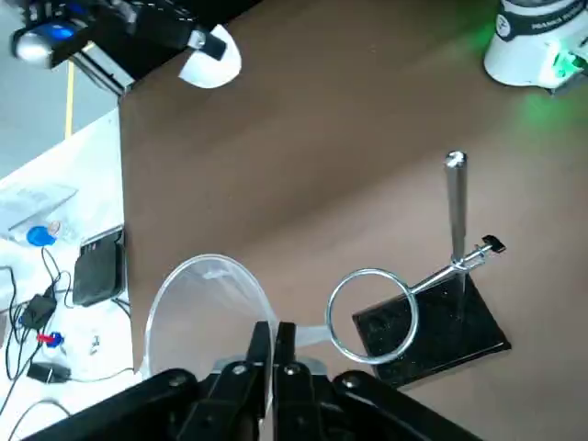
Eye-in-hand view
distance from camera to the surface at (26,228)? Round it. 106 cm
Give me the depth of the surface at (225,408). Round it. 8 cm
depth from camera for the surface at (40,204)
Round it. 111 cm
